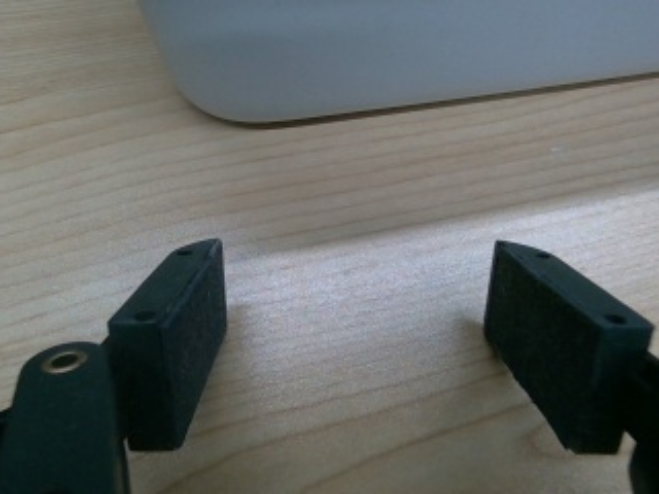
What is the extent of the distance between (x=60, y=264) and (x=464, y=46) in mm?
121

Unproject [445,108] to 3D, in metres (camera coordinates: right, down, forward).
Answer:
(0.037, -0.045, 0.145)

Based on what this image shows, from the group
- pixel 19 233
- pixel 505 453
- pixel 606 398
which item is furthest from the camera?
pixel 19 233

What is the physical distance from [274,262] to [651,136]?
0.405ft

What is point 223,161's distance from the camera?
0.429ft

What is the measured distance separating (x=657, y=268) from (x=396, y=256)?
6.8 centimetres

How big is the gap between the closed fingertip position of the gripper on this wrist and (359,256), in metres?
0.006

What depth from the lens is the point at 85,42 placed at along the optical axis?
0.512ft

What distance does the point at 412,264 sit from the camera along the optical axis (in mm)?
116

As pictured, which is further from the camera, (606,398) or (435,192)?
(435,192)

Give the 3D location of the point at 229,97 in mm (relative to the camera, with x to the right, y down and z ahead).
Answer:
(-28, -42, 126)

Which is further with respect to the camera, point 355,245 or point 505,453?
point 355,245

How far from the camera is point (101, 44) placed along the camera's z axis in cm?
15.5

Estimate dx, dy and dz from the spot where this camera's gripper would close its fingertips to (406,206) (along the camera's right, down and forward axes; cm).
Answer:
(1.5, -1.9, 1.2)

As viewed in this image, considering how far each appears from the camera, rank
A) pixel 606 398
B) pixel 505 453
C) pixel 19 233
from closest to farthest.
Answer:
pixel 606 398
pixel 505 453
pixel 19 233

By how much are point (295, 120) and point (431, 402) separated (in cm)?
9.1

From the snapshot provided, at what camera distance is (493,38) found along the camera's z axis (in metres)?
0.120

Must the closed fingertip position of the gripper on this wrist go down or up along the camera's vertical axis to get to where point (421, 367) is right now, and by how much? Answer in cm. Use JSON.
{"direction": "down", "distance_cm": 2.0}

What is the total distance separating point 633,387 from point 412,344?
1.87 inches

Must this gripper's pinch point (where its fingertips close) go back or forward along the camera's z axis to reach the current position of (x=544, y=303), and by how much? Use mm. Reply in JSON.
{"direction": "back", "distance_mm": 38}

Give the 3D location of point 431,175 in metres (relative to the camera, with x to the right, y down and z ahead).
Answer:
(0.029, -0.021, 0.131)

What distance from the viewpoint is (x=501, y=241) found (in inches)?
3.60

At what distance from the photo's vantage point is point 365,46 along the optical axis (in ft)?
0.376

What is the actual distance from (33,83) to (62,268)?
75mm

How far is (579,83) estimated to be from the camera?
0.499 feet

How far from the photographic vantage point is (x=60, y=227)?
0.118 m

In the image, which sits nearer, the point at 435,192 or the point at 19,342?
the point at 19,342
